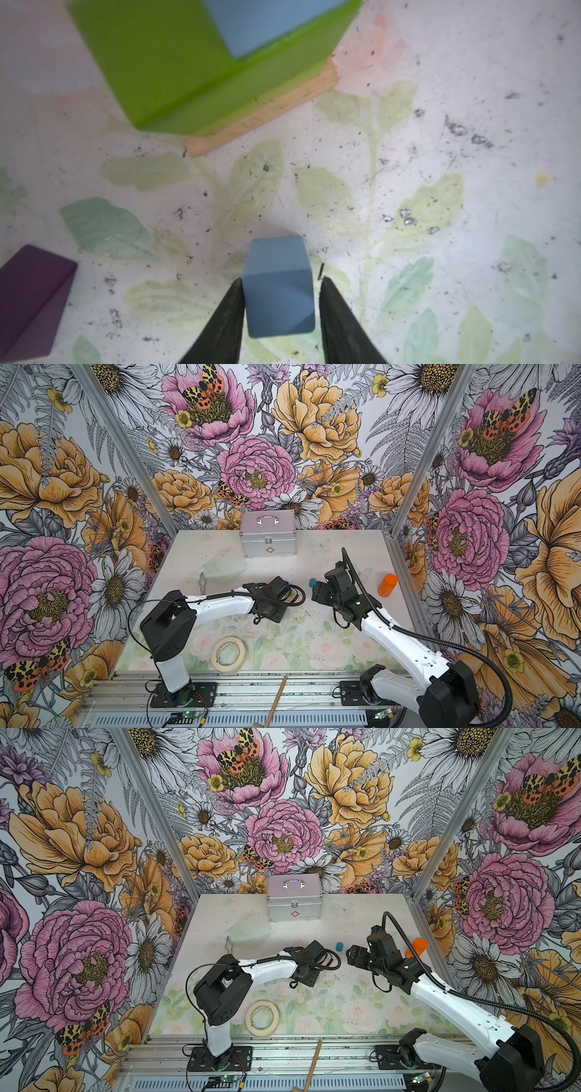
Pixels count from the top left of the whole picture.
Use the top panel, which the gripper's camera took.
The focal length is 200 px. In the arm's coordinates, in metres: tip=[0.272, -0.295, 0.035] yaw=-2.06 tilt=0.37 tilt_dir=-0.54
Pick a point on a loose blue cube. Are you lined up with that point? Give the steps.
Loose blue cube: at (278, 284)
Going straight down, the gripper lands at: (281, 293)
Error right in the picture ~ -0.001 m
Error up in the picture ~ 0.011 m
Picture right, in the arm's axes = (cos(yaw), sin(yaw)) = (cos(-2.06), sin(-2.06)) = (-0.470, -0.883)
Picture up, in the arm's axes = (-sin(yaw), cos(yaw)) = (0.883, -0.470)
Move = error right * picture right + error up * picture up = -0.001 * (-0.470, -0.883) + 0.011 * (0.883, -0.470) = (0.010, -0.004) m
Goal = tip + move = (0.272, -0.295) + (0.010, -0.004) = (0.282, -0.299) m
Distance to move = sqrt(0.010**2 + (-0.004)**2) = 0.011 m
Lined up (within 0.02 m)? 0.011 < 0.02, so yes
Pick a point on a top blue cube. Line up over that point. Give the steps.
Top blue cube: at (267, 21)
Going straight down, the gripper lands at: (281, 293)
Error right in the picture ~ -0.003 m
Error up in the picture ~ 0.087 m
Picture right, in the arm's axes = (cos(yaw), sin(yaw)) = (cos(-2.06), sin(-2.06)) = (-0.470, -0.883)
Picture up, in the arm's axes = (-sin(yaw), cos(yaw)) = (0.883, -0.470)
Move = error right * picture right + error up * picture up = -0.003 * (-0.470, -0.883) + 0.087 * (0.883, -0.470) = (0.078, -0.038) m
Goal = tip + move = (0.272, -0.295) + (0.078, -0.038) = (0.350, -0.333) m
Distance to move = sqrt(0.078**2 + (-0.038)**2) = 0.087 m
Lined up before moving (within 0.02 m)? 0.087 >= 0.02, so no
